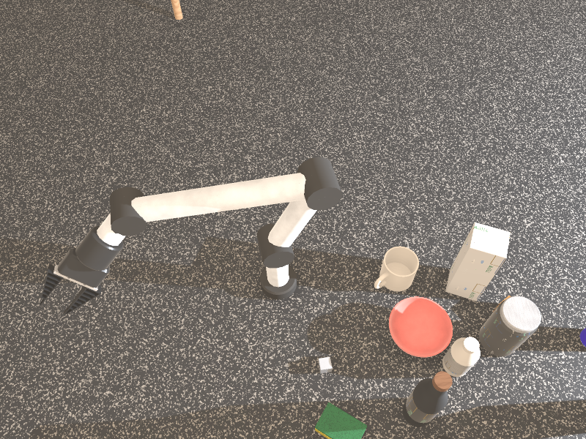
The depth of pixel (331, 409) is 100.2 cm.
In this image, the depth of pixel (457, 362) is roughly 100.4 cm.
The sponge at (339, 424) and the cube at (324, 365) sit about 12.3 cm from each other.
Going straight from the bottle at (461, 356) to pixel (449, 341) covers 6.5 cm.
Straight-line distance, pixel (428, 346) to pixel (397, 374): 9.7 cm.
